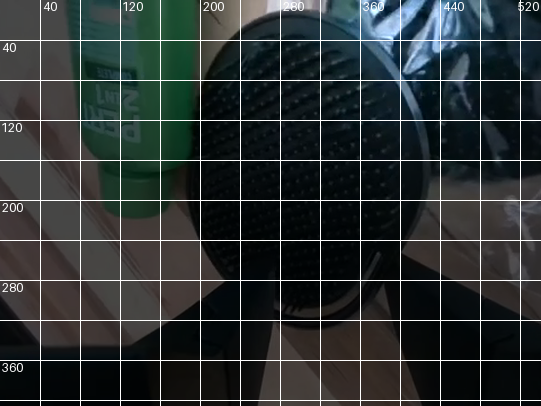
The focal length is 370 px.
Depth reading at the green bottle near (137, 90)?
9.6 cm

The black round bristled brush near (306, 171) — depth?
9.2 cm

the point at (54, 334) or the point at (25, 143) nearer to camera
the point at (25, 143)

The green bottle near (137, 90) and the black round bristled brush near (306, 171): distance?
4.8 cm

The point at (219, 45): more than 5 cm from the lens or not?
yes

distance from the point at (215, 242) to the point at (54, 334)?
18.3 cm

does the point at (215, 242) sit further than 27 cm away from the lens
no

